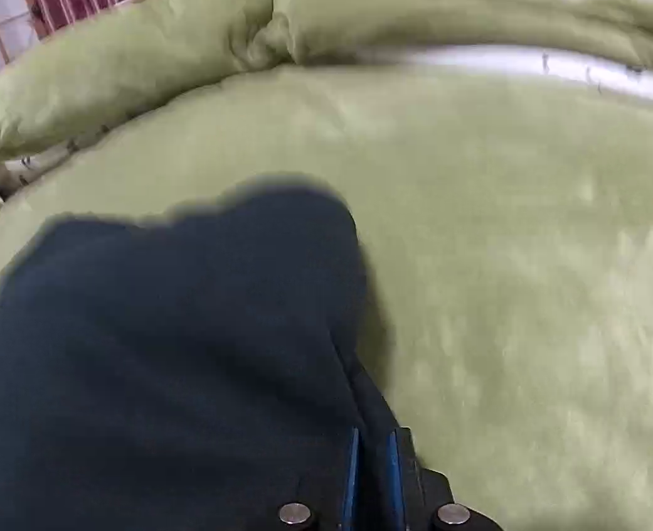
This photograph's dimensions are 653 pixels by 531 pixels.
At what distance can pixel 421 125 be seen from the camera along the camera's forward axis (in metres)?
0.295

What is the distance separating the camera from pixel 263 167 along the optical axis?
0.991 ft

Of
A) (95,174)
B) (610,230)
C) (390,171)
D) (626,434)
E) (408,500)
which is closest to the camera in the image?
(408,500)

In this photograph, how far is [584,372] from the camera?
0.407 feet

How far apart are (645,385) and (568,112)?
0.271 metres

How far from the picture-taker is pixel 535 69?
1.191 feet

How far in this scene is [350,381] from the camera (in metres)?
0.131

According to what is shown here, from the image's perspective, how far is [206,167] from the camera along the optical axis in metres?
0.335

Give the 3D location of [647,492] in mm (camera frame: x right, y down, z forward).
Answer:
(113, 75, 83)

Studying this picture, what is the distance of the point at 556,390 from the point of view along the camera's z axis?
0.403ft

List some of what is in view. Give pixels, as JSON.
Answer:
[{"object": "dark garment", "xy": [147, 391]}]

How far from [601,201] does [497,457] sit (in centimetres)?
17.5

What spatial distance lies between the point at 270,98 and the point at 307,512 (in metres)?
0.442

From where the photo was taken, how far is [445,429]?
12.5cm

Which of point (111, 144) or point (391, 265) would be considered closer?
point (391, 265)

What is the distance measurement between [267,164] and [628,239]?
10.20 inches

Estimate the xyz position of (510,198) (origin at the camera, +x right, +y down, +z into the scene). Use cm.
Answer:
(10.6, -4.4, 20.8)

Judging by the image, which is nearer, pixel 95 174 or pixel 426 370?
pixel 426 370
